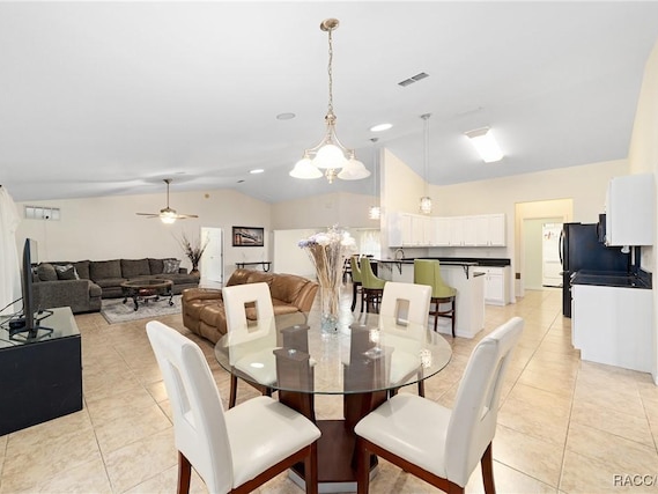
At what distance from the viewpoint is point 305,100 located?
9.54 ft

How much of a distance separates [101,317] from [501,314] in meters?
6.89

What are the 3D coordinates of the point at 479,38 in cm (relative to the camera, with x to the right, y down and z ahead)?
(108, -149, 231)

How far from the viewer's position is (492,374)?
1.17m

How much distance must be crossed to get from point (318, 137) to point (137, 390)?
11.2ft

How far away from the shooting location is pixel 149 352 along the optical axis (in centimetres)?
369

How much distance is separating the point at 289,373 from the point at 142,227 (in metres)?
8.16

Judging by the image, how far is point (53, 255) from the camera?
7065 millimetres

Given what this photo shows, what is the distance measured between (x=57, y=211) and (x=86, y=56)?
7.08m

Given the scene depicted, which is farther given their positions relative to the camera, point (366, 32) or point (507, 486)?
point (366, 32)

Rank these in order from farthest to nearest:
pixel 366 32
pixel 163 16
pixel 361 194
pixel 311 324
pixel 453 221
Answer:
pixel 361 194, pixel 453 221, pixel 311 324, pixel 366 32, pixel 163 16

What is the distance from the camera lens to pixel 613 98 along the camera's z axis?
392cm

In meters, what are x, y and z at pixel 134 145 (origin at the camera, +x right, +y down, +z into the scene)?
(-2.12, -1.11, 3.50)

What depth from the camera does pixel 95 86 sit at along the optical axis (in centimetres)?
210

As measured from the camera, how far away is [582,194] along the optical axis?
19.2 ft

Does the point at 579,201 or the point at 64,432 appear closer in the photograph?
the point at 64,432

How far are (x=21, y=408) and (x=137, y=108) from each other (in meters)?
2.32

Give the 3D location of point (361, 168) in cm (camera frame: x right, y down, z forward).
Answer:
(27, -65, 267)

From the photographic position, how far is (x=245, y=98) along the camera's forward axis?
2688 mm

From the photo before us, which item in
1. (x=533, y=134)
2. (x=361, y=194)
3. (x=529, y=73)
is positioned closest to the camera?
(x=529, y=73)

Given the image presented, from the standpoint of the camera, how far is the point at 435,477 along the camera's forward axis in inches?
50.0

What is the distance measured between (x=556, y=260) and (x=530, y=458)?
8495 millimetres

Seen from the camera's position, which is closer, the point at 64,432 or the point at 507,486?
the point at 507,486
